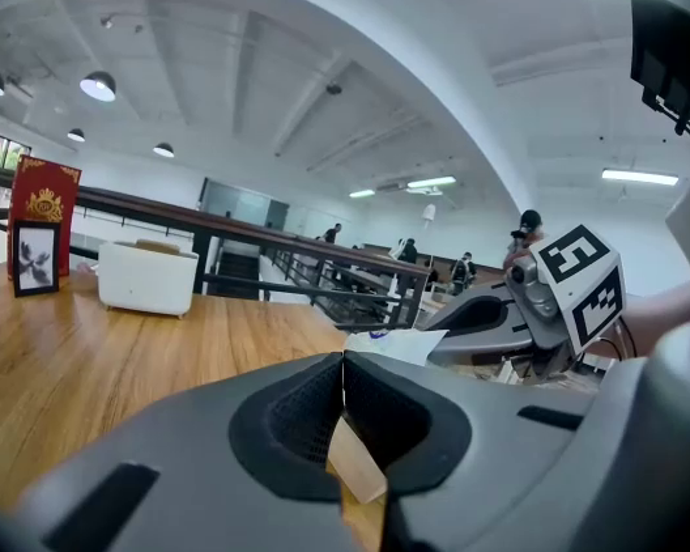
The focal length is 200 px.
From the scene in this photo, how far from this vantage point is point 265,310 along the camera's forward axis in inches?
22.76

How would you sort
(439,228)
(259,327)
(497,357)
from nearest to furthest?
1. (497,357)
2. (259,327)
3. (439,228)

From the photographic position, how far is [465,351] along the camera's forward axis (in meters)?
0.16

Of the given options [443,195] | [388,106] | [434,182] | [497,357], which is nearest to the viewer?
[497,357]

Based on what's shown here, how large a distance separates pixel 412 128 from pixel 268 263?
4429mm

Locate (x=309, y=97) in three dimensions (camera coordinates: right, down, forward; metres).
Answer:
(-0.601, -3.068, 2.601)

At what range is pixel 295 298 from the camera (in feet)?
10.04

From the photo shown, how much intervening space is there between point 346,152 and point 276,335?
4.73m

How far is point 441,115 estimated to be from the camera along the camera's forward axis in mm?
1126

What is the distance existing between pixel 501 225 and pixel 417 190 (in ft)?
6.80

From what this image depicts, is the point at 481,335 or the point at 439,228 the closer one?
the point at 481,335

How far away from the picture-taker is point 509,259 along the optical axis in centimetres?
172.1

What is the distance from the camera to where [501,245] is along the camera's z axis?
145.45 inches

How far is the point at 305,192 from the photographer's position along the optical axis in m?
5.31

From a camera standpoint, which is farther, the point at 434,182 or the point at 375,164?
the point at 375,164

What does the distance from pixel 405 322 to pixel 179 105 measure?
6190 mm

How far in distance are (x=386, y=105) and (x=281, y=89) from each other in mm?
1999

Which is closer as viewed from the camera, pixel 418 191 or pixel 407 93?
pixel 407 93

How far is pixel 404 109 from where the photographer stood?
250.3 centimetres

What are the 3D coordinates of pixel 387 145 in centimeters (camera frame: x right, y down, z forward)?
(92.4, -271.8, 361.3)

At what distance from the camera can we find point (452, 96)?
41.97 inches

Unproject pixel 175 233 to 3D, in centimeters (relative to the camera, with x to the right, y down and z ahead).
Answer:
(-520.4, -119.5, 484.8)

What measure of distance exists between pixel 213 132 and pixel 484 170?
631.5 cm
